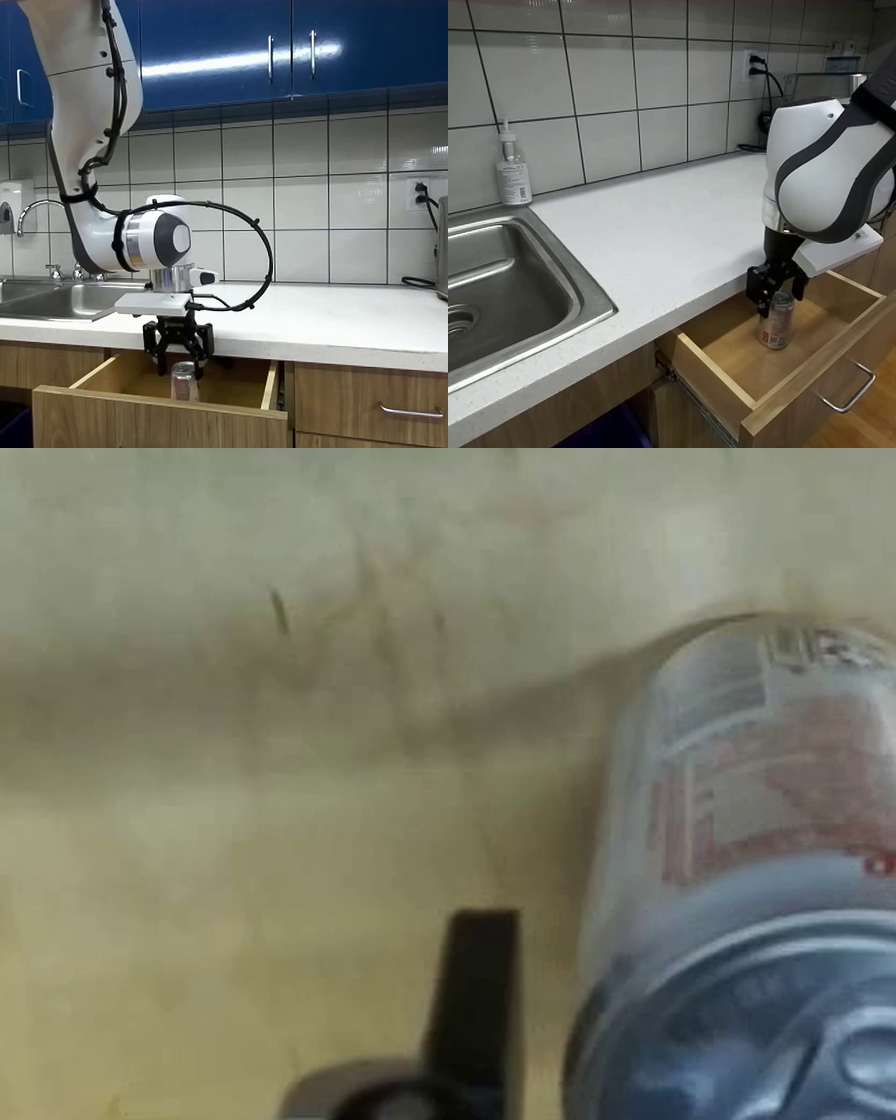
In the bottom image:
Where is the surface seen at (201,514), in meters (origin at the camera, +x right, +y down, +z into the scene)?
(-0.037, -0.041, 0.247)

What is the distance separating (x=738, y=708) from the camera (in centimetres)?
20.0

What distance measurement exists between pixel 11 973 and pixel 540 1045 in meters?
0.092

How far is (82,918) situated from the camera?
0.895 feet

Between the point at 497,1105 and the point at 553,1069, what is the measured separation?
0.136 metres

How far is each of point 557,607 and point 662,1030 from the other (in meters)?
0.103

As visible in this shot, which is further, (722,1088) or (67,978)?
(67,978)

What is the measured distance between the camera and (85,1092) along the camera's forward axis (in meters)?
0.282

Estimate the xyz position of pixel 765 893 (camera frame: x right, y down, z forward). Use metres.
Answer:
(0.031, 0.011, 0.153)

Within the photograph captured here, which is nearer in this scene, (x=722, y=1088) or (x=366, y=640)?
(x=722, y=1088)

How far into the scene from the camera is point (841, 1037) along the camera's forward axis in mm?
149

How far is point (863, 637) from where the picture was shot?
0.225 m

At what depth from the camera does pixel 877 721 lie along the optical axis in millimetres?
191

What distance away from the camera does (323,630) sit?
0.250 m

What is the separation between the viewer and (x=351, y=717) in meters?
0.254

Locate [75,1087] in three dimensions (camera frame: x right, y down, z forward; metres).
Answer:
(-0.065, 0.053, 0.282)

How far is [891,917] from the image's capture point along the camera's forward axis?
14.7 cm

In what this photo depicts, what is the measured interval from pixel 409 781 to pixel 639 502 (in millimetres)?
58

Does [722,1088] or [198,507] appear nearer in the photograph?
[722,1088]

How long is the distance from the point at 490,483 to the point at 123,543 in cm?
5.8
